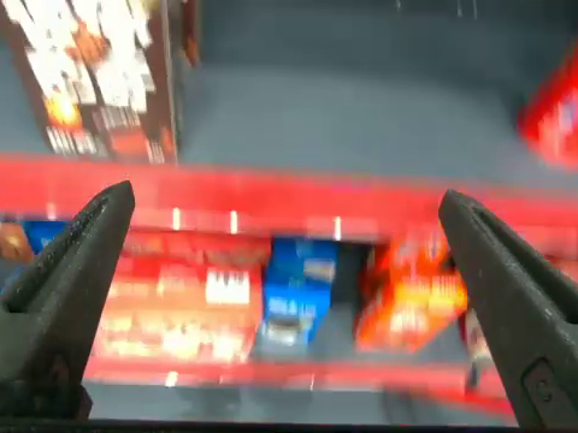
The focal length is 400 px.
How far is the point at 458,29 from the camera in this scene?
47.4 centimetres

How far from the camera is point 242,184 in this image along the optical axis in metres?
0.271

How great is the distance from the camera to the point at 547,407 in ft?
0.275

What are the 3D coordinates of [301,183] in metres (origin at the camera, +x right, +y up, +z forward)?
(0.008, 0.023, 0.277)

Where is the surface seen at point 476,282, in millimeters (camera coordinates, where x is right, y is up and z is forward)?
(50, -18, 111)

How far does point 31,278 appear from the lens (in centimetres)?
8.1

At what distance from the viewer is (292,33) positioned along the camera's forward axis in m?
0.412

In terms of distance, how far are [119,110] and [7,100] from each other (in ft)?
0.380

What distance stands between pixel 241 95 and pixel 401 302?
0.369m

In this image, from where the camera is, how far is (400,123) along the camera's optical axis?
0.345m

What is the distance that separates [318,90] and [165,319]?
0.321m

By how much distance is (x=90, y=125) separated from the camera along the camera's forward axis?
247mm

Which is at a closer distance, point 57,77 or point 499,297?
point 499,297

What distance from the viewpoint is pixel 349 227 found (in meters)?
0.295

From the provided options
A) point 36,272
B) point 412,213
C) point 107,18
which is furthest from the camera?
point 412,213

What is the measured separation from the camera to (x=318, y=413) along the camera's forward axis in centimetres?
97.7

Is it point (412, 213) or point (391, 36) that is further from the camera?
point (391, 36)

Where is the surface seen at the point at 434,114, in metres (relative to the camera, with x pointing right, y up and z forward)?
(0.127, 0.089, 0.361)

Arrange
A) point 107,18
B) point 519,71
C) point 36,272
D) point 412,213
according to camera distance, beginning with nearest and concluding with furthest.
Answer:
point 36,272 < point 107,18 < point 412,213 < point 519,71

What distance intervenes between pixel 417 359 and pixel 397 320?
113mm

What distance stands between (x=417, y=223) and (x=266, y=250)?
286 millimetres

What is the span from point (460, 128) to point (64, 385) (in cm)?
35.7

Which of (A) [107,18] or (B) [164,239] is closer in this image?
(A) [107,18]
